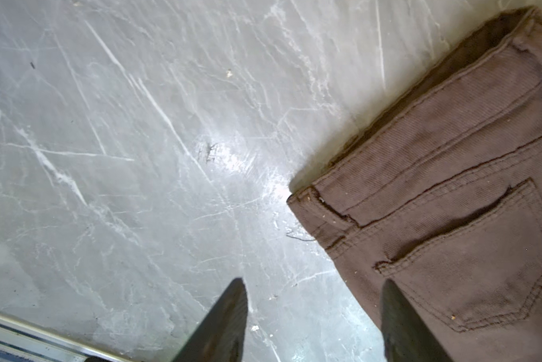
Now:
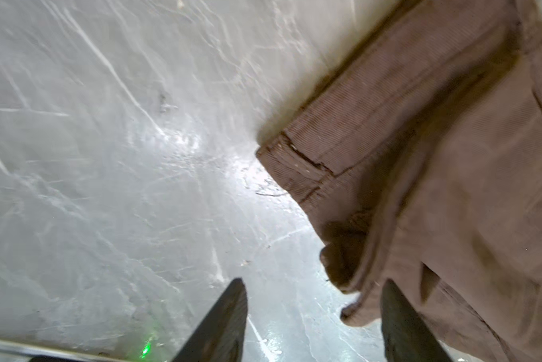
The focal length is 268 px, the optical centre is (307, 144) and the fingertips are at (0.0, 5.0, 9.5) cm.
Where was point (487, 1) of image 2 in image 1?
[518, 80]
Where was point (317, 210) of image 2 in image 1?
[343, 258]
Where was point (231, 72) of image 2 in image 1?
[269, 130]
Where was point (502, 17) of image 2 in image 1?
[535, 93]
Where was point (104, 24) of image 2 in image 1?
[168, 90]
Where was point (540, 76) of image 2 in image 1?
out of view
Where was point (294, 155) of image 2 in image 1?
[322, 207]
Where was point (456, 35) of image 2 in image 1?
[485, 109]
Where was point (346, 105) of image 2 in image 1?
[373, 166]
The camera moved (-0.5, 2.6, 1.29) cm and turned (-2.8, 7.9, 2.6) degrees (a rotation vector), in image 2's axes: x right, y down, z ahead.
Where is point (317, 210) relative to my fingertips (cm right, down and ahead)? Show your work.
Same point in image 1: (343, 258)
Lens distortion: small, but non-square pixels can throw off triangulation
Estimated depth ≈ 21.0 cm
Right of the camera ≈ 0.7 cm
Down from the camera ≈ 4.8 cm
Offset = (right, down, depth) − fingertips = (0.7, 4.8, 21.0) − (0.0, 5.0, 9.5) = (0.7, -0.2, 11.5) cm
Would the fingertips close on that exact spot? no
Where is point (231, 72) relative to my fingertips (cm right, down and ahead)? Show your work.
Same point in image 1: (269, 130)
Lens distortion: small, but non-square pixels can throw off triangulation
Estimated depth ≈ 17.2 cm
Right of the camera ≈ -4.9 cm
Down from the camera ≈ -4.3 cm
Offset = (right, down, depth) − fingertips = (-4.9, -4.3, 17.2) − (0.0, 5.0, 9.5) = (-4.9, -9.3, 7.7) cm
Would the fingertips close on that exact spot? no
